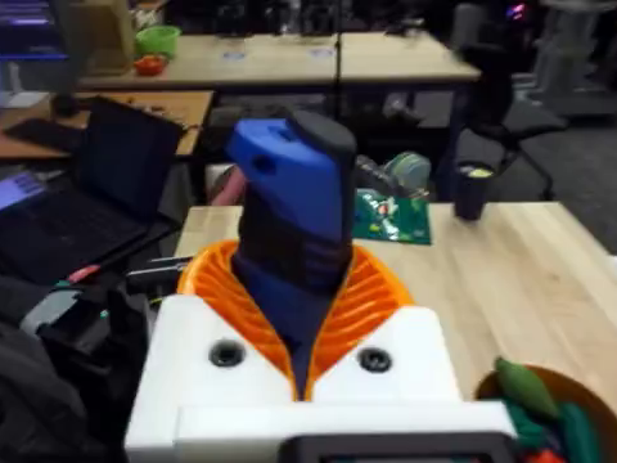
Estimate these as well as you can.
Measured from the camera, pixel (378, 77) is 2.16 m away.
The distance from the camera to pixel (465, 206) is 0.93 m.
Along the camera's viewing axis, pixel (136, 53) is 2.35 m out.
Pixel (505, 109) is at a depth of 2.36 m.
The depth of pixel (510, 220) is 0.95 m.
